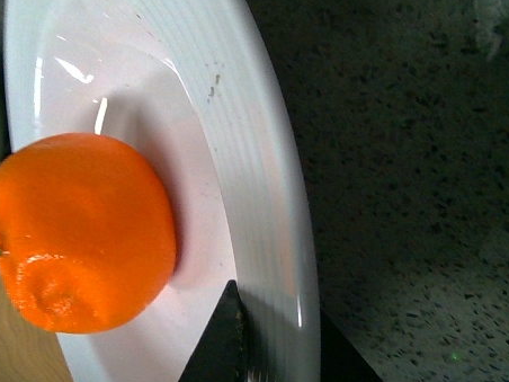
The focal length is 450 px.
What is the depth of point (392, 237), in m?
0.126
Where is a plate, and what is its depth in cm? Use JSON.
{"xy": [188, 85], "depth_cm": 9.0}
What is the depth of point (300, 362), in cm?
7.2
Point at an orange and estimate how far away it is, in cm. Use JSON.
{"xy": [80, 214], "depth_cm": 13.6}
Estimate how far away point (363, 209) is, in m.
0.130
